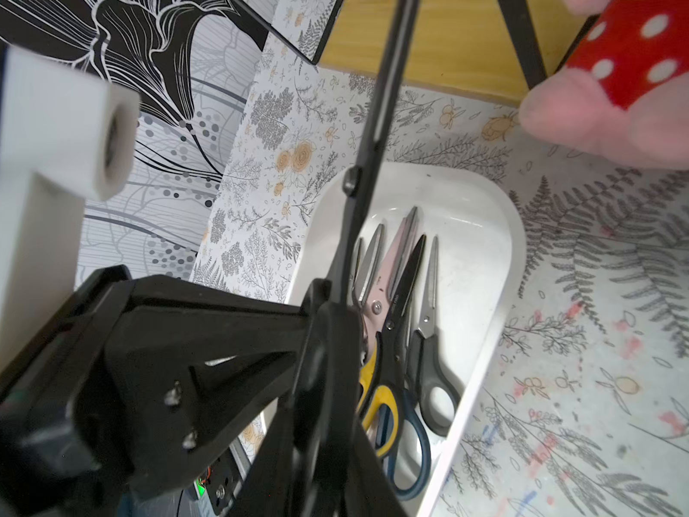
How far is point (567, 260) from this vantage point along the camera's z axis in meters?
0.200

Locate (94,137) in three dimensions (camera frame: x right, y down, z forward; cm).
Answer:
(-6.5, -2.9, 6.8)

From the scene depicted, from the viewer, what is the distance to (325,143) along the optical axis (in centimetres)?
36.3

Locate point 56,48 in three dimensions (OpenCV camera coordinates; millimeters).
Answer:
(-416, -282, 374)

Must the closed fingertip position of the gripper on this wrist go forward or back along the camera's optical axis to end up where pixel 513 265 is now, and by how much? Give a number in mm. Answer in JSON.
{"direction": "forward", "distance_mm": 62}

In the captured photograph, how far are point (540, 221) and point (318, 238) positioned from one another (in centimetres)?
16.8

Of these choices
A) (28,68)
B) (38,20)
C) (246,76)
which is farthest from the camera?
(246,76)

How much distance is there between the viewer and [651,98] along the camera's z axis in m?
0.135

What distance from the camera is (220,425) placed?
109mm

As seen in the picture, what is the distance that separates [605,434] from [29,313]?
26.7 cm

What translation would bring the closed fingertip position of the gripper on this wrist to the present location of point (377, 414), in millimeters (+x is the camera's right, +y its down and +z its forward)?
(35, 66, 142)

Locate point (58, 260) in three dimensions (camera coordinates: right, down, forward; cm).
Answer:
(-9.1, 0.1, 8.2)

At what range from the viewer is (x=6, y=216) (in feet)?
0.208

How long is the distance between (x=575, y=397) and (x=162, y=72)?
65.1 centimetres

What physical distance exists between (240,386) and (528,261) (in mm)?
199

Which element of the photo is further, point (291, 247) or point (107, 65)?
point (107, 65)

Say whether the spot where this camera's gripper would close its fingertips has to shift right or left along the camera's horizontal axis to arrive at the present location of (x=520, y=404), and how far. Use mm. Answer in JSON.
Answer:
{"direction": "right", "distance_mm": 123}

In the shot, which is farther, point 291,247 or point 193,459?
point 291,247

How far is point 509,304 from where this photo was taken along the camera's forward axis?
0.157 meters

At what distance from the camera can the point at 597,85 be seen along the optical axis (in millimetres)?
157

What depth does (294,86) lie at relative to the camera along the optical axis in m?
0.425

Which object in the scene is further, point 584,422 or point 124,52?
point 124,52

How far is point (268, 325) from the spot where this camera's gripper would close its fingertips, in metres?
0.036

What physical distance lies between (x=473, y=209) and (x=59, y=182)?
0.782ft

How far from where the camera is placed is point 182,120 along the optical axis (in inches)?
20.36

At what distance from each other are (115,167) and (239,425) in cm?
9.8

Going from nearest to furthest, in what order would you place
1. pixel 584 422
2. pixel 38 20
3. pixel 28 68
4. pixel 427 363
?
pixel 28 68 → pixel 584 422 → pixel 427 363 → pixel 38 20
